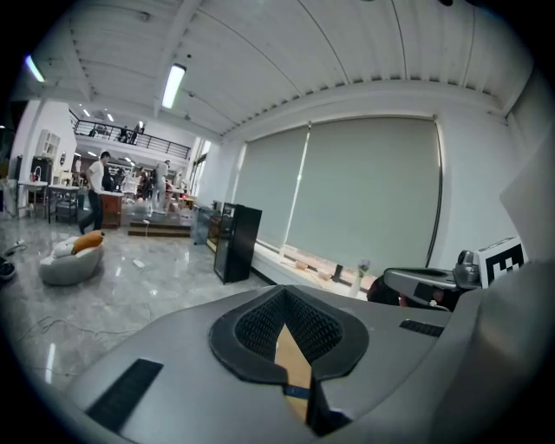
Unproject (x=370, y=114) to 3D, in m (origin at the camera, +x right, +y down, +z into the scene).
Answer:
(1.096, -1.319, 1.164)

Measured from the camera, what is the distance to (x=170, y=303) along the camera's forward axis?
905mm

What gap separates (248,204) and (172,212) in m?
2.955

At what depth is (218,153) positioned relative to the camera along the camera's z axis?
3.461m

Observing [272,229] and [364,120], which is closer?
[364,120]

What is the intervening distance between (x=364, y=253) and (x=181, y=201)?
4971 mm

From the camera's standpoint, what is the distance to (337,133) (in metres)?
1.506

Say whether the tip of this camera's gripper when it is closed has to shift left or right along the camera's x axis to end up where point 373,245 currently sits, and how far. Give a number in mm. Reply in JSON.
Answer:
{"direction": "right", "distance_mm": 945}

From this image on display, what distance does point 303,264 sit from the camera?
1.706m

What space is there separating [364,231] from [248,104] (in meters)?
2.746

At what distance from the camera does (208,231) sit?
2641mm

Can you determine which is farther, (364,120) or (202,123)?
(202,123)

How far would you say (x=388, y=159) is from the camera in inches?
44.09

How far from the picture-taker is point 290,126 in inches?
76.59

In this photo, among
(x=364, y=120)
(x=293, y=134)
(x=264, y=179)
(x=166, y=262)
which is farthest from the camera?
(x=264, y=179)

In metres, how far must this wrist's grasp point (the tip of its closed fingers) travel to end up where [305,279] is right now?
1.477

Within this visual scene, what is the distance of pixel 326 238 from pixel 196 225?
2.512 meters

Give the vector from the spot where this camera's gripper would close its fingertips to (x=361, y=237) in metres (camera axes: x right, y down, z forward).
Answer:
(0.846, 0.126, 1.176)

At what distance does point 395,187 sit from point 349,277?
1126mm

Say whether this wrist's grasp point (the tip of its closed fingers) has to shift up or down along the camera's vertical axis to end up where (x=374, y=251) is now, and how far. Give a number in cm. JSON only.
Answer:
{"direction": "down", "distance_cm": 27.4}

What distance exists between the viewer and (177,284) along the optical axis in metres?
1.214

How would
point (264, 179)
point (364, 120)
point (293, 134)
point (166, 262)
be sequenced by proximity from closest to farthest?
point (364, 120) < point (166, 262) < point (293, 134) < point (264, 179)

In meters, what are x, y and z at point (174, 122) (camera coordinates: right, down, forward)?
(-2.577, -2.362, 2.186)

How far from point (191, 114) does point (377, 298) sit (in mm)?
4449

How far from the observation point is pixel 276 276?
171.8 cm

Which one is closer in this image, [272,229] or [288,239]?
[288,239]

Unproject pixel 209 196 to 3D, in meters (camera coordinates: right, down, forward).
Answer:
(-2.099, -0.703, 3.497)
